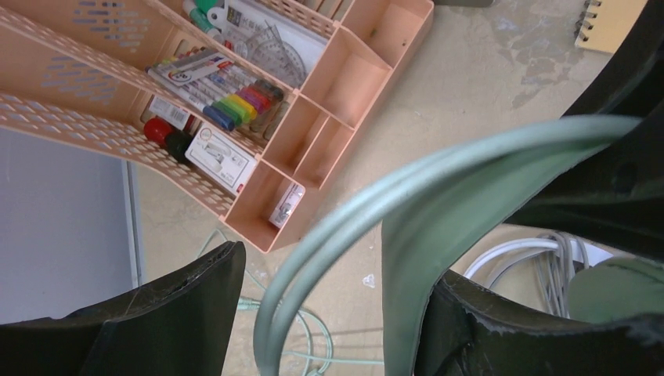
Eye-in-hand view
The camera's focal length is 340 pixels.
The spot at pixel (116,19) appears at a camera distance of 0.401 m.
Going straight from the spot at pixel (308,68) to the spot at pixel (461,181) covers 0.363 m.
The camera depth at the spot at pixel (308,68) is 0.417 m.
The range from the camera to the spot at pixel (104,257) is 0.507 m.
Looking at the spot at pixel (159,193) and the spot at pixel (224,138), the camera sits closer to the spot at pixel (224,138).
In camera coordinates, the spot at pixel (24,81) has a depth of 0.355 m.
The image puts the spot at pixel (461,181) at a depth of 0.094 m.
